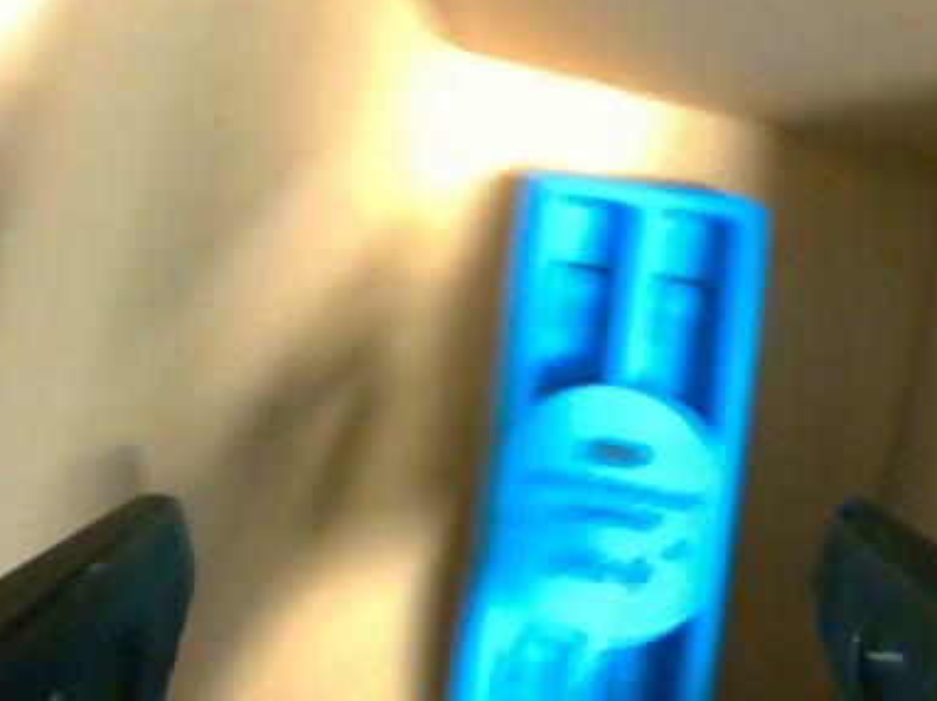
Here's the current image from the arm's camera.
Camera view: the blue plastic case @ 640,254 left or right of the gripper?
right

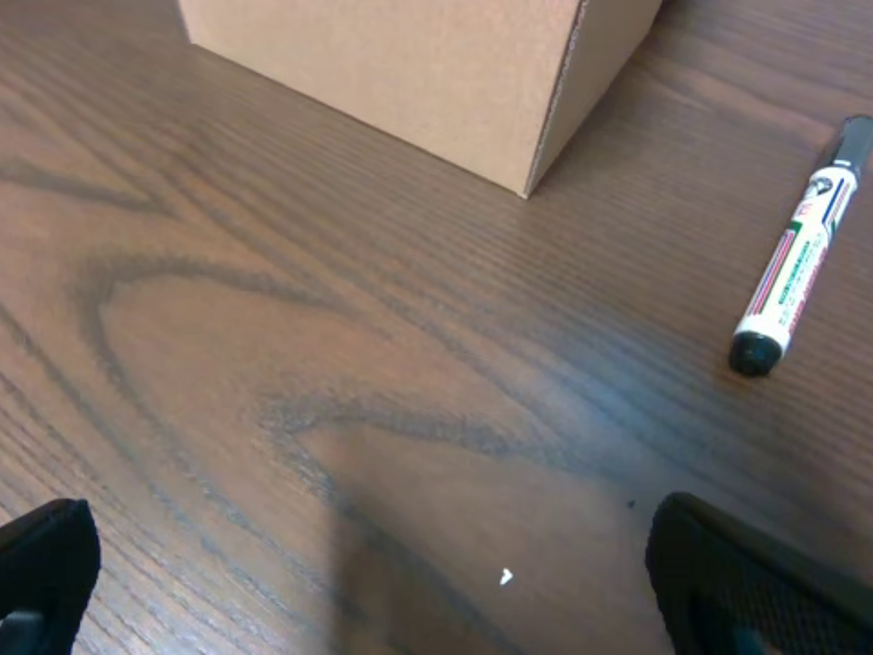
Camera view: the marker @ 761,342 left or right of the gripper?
right

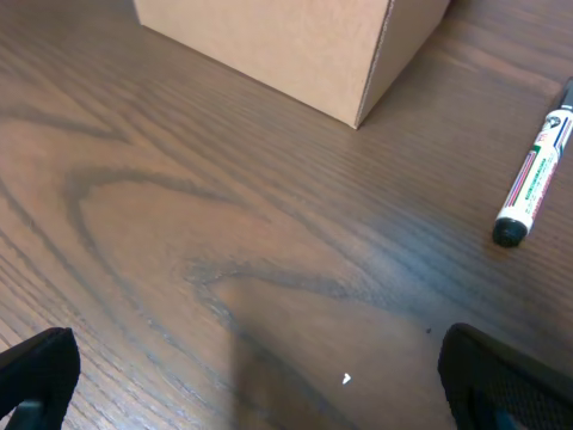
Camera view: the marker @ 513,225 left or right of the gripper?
right

